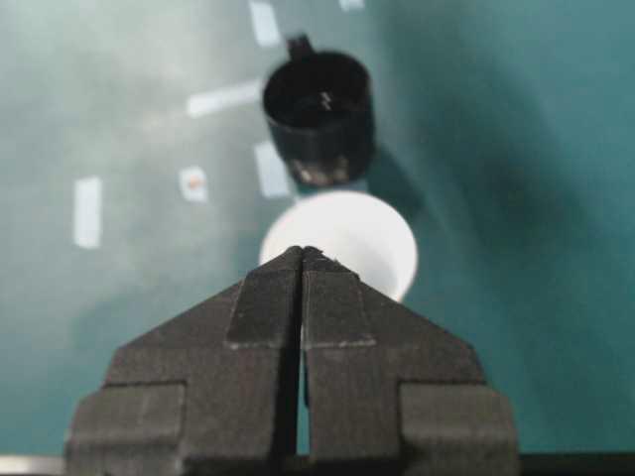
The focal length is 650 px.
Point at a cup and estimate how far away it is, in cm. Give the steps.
Pixel: (316, 96)
Opposite edges: (312, 48), (324, 185)
Apparent size = sqrt((324 - 312)**2 + (185 - 48)**2) = 138 px
Actual size ~ 8.8 cm
Depth = focal length * actual size / apparent size = 650 * 8.8 / 138 = 41.4 cm
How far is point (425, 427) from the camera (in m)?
0.078
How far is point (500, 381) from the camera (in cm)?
35.5
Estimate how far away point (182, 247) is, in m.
0.432
